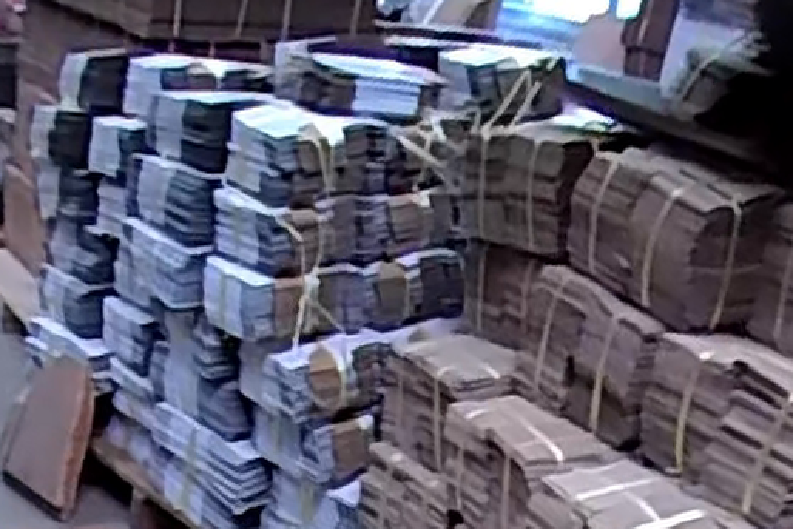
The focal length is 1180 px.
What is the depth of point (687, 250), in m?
1.513
